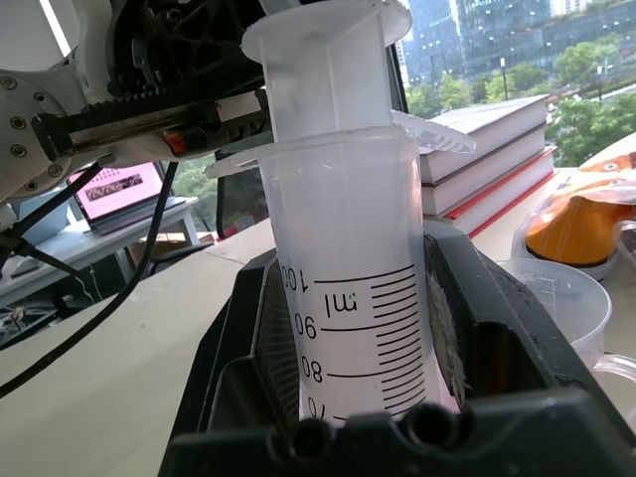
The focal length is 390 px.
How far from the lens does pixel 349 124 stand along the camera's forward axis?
8.0 centimetres

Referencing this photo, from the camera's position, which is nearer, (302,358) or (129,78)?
(302,358)

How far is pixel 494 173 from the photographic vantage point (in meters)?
0.48

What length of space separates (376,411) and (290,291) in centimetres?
3.2

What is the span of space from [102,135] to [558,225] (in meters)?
0.30

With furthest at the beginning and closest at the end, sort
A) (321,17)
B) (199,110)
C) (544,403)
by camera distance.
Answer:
(199,110)
(321,17)
(544,403)

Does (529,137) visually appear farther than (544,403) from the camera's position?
Yes

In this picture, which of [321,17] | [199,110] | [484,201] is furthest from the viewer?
[484,201]

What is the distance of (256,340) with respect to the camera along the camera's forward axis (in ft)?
0.22

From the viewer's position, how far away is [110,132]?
0.348ft

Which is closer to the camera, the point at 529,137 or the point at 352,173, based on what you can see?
the point at 352,173

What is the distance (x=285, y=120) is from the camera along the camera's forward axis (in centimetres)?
8.4

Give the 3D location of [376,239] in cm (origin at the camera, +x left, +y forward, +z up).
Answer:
(-1.3, 7.9, 0.0)

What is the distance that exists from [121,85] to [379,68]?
0.329ft

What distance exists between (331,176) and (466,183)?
0.42 m

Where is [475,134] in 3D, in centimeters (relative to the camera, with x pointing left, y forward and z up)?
(-18.6, 44.6, 11.8)

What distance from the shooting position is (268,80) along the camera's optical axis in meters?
0.09

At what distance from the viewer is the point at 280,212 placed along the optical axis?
0.08 meters

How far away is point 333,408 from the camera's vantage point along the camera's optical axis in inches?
3.45

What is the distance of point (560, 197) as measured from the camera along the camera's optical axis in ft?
0.99

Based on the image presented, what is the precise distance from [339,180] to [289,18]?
33 millimetres

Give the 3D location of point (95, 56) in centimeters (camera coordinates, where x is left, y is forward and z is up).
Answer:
(8.5, 15.2, 7.1)

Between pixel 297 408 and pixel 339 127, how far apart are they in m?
0.06
